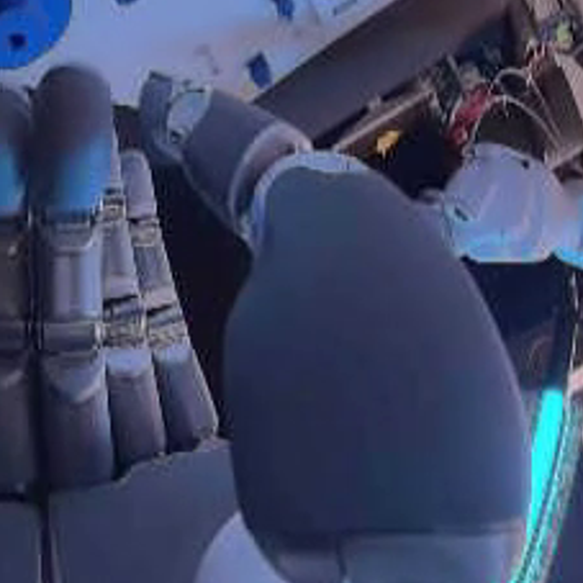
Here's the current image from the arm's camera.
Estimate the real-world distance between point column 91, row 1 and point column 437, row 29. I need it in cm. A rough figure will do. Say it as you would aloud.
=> forty-nine centimetres
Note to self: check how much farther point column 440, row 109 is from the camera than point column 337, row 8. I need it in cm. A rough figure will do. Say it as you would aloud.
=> one hundred twenty-nine centimetres
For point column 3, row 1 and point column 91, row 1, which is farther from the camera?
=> point column 91, row 1
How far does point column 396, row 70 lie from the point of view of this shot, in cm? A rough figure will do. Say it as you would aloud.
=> fifty-four centimetres
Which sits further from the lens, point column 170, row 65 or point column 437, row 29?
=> point column 437, row 29
